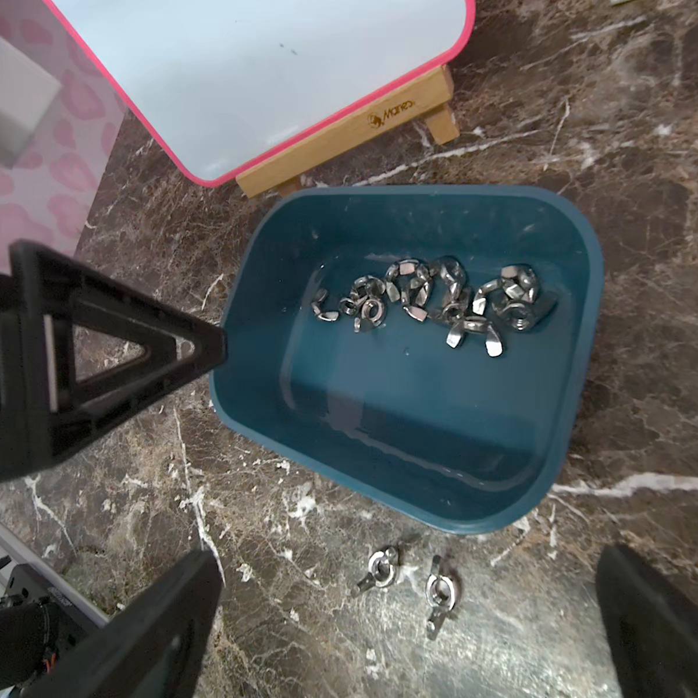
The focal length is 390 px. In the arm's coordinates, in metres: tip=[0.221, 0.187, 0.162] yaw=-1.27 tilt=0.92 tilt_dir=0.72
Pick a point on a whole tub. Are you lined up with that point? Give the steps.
Whole tub: pixel (430, 425)
Going straight down, the gripper lands at: (527, 534)
Offset right in the image: about -0.055 m
Offset up in the image: about 0.061 m
Image right, in the arm's axes = (cos(yaw), sin(yaw)) = (cos(-1.27), sin(-1.27)) = (0.296, -0.955)
Image up, in the arm's axes = (-sin(yaw), cos(yaw)) = (0.955, 0.296)
Move = offset right * image right + offset up * image up = -0.055 * (0.296, -0.955) + 0.061 * (0.955, 0.296) = (0.042, 0.071) m
Goal = tip + move = (0.221, 0.187) + (0.042, 0.071) = (0.263, 0.258) m
Distance to move = sqrt(0.042^2 + 0.071^2) = 0.082 m
Lined up (within 0.02 m)? 0.082 >= 0.02, so no
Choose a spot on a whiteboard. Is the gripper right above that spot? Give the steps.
Whiteboard: pixel (236, 76)
Going straight down, the gripper lands at: (527, 534)
Offset right in the image: about -0.161 m
Offset up in the image: about 0.297 m
Image right, in the arm's axes = (cos(yaw), sin(yaw)) = (cos(-1.27), sin(-1.27)) = (0.296, -0.955)
Image up, in the arm's axes = (-sin(yaw), cos(yaw)) = (0.955, 0.296)
Move = offset right * image right + offset up * image up = -0.161 * (0.296, -0.955) + 0.297 * (0.955, 0.296) = (0.236, 0.242) m
Goal = tip + move = (0.221, 0.187) + (0.236, 0.242) = (0.457, 0.429) m
Distance to move = sqrt(0.236^2 + 0.242^2) = 0.338 m
Lined up (within 0.02 m)? 0.338 >= 0.02, so no
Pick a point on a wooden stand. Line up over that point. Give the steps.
Wooden stand: pixel (422, 98)
Going straight down, the gripper lands at: (527, 534)
Offset right in the image: about -0.031 m
Offset up in the image: about 0.260 m
Image right, in the arm's axes = (cos(yaw), sin(yaw)) = (cos(-1.27), sin(-1.27)) = (0.296, -0.955)
Image up, in the arm's axes = (-sin(yaw), cos(yaw)) = (0.955, 0.296)
Move = offset right * image right + offset up * image up = -0.031 * (0.296, -0.955) + 0.260 * (0.955, 0.296) = (0.239, 0.107) m
Goal = tip + move = (0.221, 0.187) + (0.239, 0.107) = (0.460, 0.294) m
Distance to move = sqrt(0.239^2 + 0.107^2) = 0.262 m
Lined up to begin with (within 0.02 m)? 0.262 >= 0.02, so no
